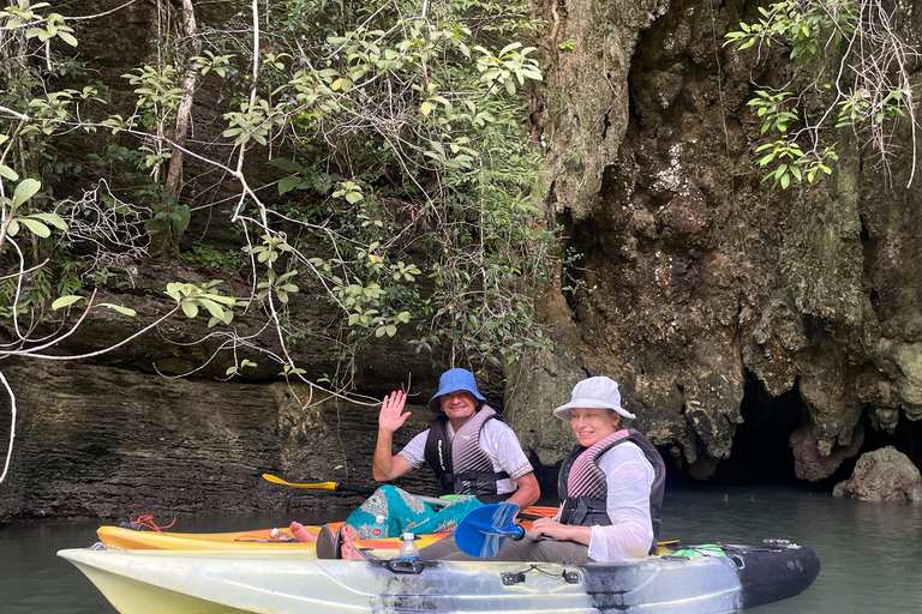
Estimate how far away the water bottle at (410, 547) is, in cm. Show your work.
Opposite edges: (409, 531), (409, 560)
Physical size: about 12.5 cm
Size in the image = 560 - 531 = 29 px
Focal length: about 770 px
Distance = focal length * physical size / size in the image = 770 * 12.5 / 29 = 331.9 cm
